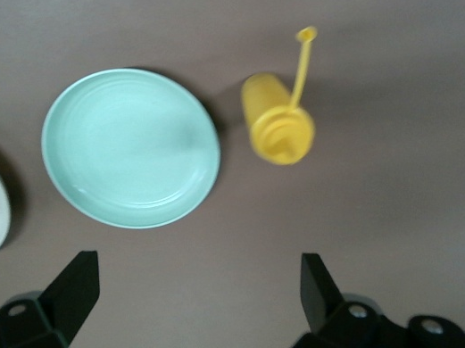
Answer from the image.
[request] Do you know how wide the mint green plate at (131, 149) is in mm? Just the number.
[reply] 199
[request] What's the range from the camera to the mint green plate at (131, 149) in mm? Just the number.
[reply] 414
